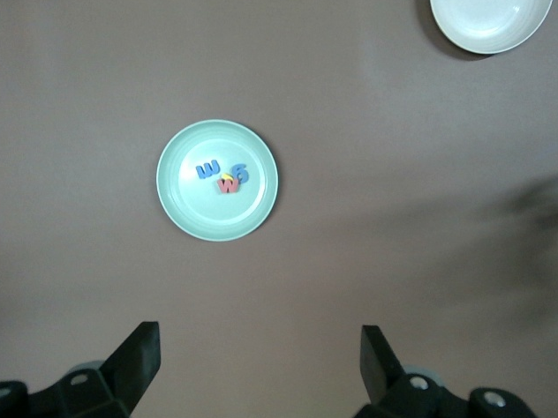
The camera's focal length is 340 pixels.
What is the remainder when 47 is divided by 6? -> The remainder is 5.
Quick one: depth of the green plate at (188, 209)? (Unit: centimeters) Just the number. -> 59
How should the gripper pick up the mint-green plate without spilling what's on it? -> Grip the rim gently and keep it level.
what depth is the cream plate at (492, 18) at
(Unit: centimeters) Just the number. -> 56
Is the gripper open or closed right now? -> The gripper is open, with its two fingers wide apart.
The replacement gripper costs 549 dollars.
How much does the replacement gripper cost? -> The replacement gripper costs 549 dollars.
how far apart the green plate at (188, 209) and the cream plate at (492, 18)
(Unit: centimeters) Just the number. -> 59
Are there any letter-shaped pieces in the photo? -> Yes, there are some small coloured letters.
